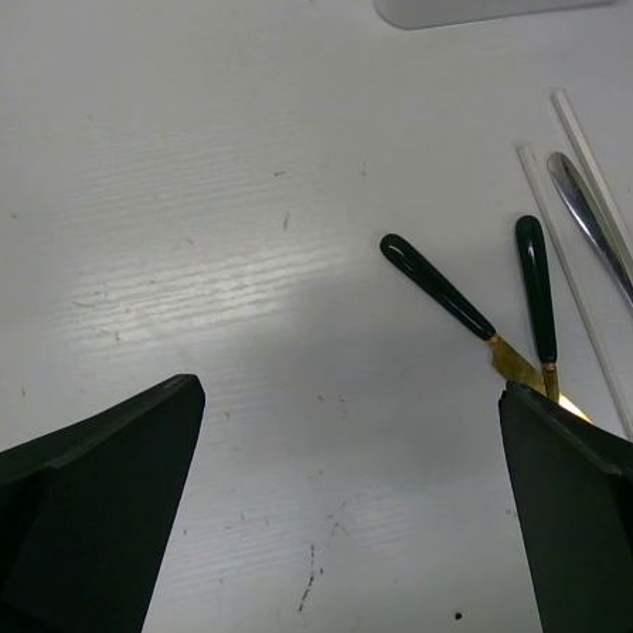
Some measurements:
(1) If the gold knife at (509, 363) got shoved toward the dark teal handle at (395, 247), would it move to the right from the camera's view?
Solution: No
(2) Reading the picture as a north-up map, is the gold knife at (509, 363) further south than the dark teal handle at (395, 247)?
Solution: Yes
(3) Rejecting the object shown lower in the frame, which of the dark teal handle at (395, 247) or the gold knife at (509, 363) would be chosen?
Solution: The dark teal handle
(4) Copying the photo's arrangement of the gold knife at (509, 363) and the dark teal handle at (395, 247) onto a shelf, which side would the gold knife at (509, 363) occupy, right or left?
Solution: Right
